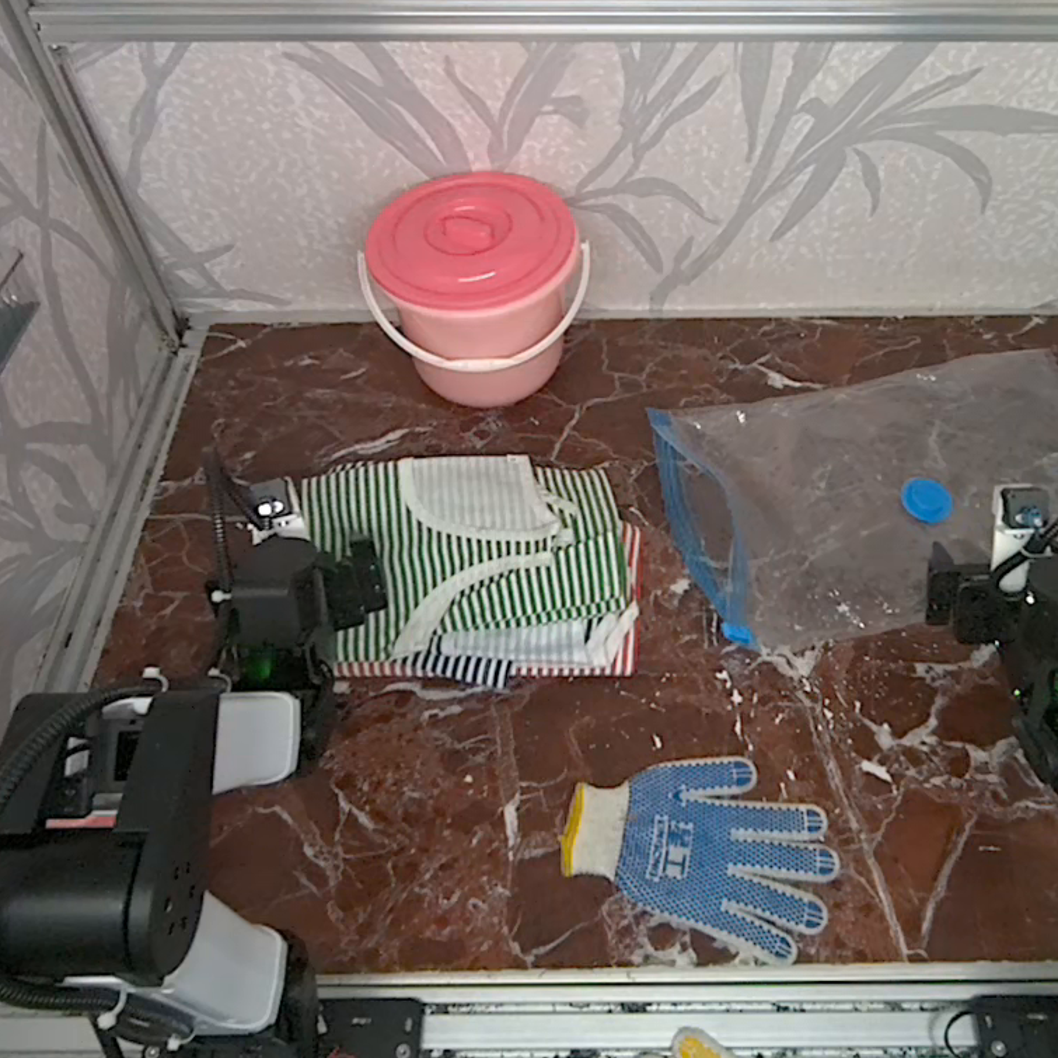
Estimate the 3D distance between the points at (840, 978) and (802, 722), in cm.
20.2
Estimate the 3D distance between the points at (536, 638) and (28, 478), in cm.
51.7
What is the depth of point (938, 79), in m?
1.039
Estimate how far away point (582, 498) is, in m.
1.008
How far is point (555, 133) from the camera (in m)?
1.085
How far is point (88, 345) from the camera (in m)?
1.117
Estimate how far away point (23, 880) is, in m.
0.449
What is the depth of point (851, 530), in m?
1.052
